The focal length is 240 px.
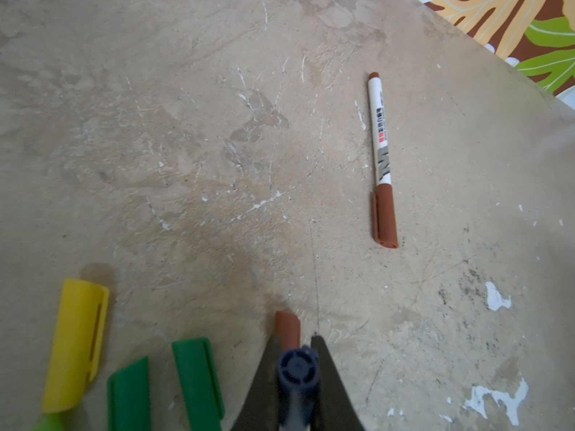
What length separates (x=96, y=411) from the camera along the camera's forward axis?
0.317ft

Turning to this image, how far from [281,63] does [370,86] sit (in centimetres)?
7.7

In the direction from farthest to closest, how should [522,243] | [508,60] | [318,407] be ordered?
[508,60], [522,243], [318,407]

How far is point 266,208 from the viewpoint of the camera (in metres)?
0.145

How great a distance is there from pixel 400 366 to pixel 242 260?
0.366ft

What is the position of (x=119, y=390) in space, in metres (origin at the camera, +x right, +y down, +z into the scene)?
(-0.062, 0.061, 0.094)

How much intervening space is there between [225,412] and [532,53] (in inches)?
22.34

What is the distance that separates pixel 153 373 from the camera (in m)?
0.106

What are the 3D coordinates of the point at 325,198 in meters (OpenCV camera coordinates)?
(0.025, -0.011, 0.162)

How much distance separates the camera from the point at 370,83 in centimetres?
20.3

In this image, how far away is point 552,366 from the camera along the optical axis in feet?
0.629

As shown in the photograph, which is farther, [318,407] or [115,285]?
[115,285]

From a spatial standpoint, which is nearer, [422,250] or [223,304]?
[223,304]

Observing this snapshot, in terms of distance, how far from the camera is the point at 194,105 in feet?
0.486

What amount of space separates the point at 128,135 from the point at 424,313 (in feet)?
0.672

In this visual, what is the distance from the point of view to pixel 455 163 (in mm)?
224

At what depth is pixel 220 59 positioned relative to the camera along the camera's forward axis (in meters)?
0.165
